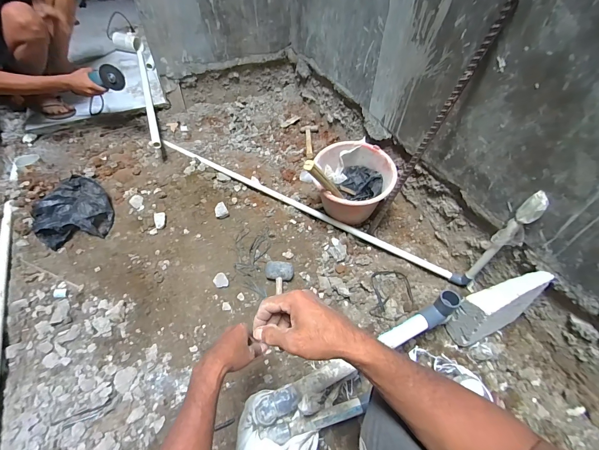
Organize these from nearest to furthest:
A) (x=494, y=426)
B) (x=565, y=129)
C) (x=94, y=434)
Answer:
(x=494, y=426), (x=565, y=129), (x=94, y=434)

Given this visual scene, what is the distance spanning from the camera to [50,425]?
2.261 ft

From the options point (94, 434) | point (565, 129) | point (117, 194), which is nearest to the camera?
point (565, 129)

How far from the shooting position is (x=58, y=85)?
1150 millimetres

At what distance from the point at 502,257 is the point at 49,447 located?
125.7 cm

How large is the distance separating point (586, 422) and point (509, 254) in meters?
0.455

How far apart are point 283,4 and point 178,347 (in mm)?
1534

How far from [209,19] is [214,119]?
435 millimetres

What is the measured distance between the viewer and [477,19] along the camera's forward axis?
0.695 metres

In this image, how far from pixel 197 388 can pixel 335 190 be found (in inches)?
26.95

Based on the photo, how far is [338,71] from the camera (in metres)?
1.248

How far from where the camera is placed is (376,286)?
0.952 m

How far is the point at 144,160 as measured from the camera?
130.8 centimetres

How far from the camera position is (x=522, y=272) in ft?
2.671

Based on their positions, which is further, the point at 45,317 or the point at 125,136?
the point at 125,136

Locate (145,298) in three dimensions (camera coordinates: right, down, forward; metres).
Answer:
(-0.483, 0.231, 0.916)

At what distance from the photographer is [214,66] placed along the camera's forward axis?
4.787 ft

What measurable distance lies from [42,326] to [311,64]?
4.823 ft

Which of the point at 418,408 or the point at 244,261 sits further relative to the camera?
the point at 244,261

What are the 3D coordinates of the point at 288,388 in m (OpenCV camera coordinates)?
(-0.024, 0.366, 0.652)

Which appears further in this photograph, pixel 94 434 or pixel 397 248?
pixel 397 248

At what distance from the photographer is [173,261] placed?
1.004m

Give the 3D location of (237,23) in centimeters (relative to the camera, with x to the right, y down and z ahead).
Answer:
(-28.9, -93.4, 135.2)
